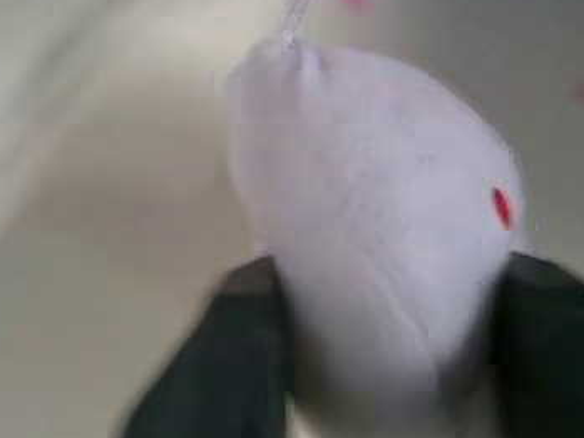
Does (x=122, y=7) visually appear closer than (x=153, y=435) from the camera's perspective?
No

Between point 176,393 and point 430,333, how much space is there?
29mm

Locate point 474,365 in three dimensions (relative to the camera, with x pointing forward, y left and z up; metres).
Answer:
(0.078, -0.022, -0.017)

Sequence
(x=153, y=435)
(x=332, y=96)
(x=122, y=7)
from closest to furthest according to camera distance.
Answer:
(x=153, y=435) → (x=332, y=96) → (x=122, y=7)

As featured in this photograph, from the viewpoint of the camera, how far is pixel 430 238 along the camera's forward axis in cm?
7.7

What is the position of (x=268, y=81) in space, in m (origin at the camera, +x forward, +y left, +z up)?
(0.091, 0.003, 0.019)

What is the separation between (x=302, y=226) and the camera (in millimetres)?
82

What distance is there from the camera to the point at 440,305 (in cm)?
7.5

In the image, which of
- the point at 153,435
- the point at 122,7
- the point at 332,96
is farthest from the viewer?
the point at 122,7

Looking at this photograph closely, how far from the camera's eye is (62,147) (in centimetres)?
14.9

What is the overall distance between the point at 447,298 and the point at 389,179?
1.6cm

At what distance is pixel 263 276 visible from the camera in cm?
8.2

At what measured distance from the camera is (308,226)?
0.081m

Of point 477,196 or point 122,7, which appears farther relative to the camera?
point 122,7

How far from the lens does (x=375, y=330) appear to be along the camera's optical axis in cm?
7.5

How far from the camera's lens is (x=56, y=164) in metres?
0.147

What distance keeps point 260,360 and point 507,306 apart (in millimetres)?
30

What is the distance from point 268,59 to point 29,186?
0.075 m

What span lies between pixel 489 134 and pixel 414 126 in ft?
0.049

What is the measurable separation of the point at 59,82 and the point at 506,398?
12.2 cm

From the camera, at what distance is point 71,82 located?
0.155m

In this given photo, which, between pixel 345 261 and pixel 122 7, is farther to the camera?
pixel 122 7

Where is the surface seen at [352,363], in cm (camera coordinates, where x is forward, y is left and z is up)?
(7.7, -0.7, -1.7)
